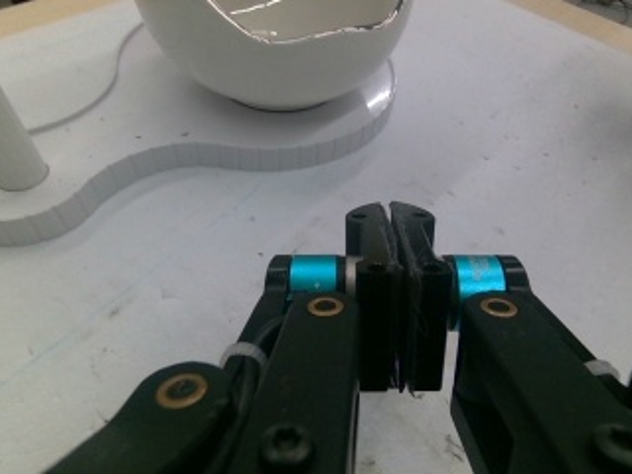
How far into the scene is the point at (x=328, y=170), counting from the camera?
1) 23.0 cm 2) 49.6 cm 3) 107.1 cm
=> 1) 23.0 cm
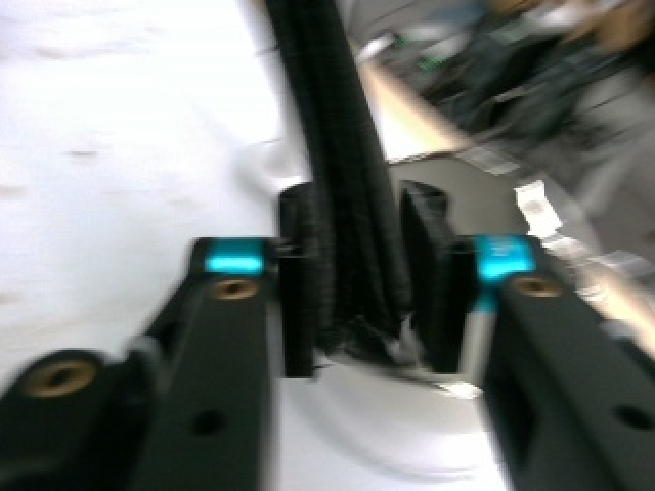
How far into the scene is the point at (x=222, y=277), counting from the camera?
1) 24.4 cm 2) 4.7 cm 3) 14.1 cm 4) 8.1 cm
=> 4) 8.1 cm
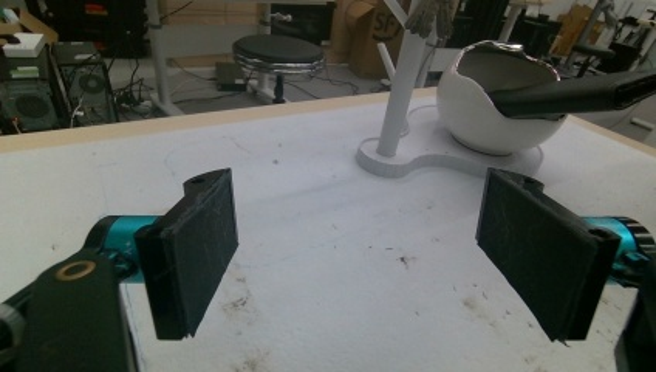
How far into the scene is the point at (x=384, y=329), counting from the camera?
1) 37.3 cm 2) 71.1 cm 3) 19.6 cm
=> 3) 19.6 cm
